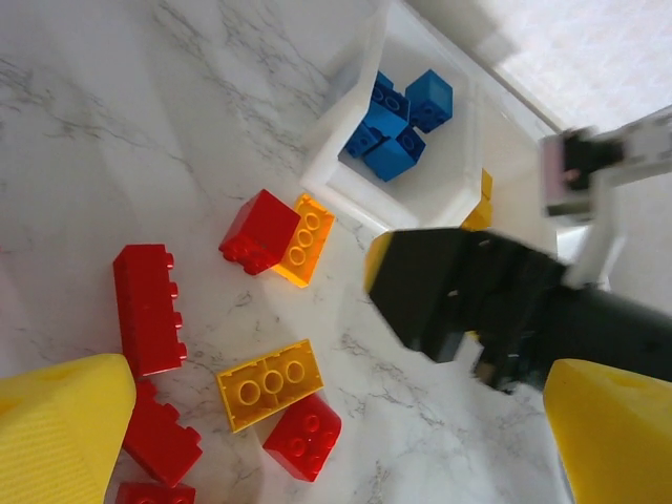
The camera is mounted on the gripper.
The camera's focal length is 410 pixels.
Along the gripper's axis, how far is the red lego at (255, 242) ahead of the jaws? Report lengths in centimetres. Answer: 14.7 cm
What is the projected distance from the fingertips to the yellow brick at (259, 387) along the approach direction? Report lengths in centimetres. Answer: 9.6 cm
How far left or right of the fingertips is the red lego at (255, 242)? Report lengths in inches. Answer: left 2.0 in
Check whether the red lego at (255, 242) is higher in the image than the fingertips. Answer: yes
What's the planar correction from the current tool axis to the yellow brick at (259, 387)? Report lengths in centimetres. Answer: left 4.5 cm / down 11.1 cm
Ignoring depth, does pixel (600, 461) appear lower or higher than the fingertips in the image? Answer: lower
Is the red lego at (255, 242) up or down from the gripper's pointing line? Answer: down
